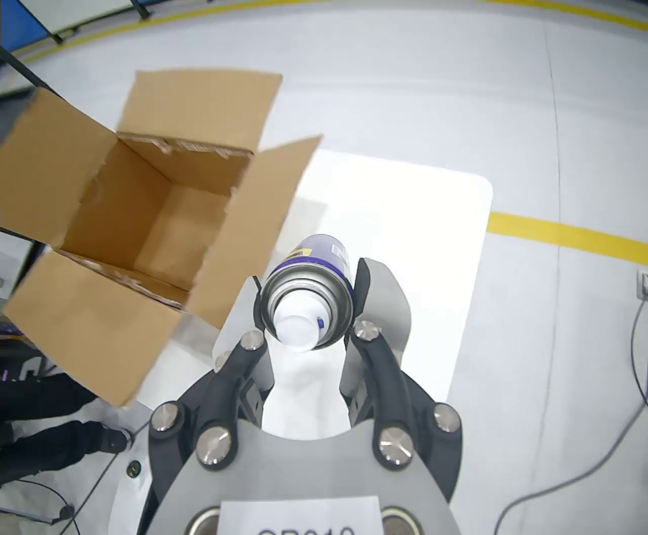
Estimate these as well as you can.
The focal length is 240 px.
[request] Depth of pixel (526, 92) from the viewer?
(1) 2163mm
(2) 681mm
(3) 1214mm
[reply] 3
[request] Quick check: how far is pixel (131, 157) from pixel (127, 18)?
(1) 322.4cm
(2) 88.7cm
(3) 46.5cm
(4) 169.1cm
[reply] 1
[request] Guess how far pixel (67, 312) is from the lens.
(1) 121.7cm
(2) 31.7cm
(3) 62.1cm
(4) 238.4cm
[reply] 2
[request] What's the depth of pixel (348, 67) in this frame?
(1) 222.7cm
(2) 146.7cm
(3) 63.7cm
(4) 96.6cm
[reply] 2
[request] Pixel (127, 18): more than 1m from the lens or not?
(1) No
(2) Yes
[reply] 2
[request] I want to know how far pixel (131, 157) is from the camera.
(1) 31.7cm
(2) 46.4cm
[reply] 2
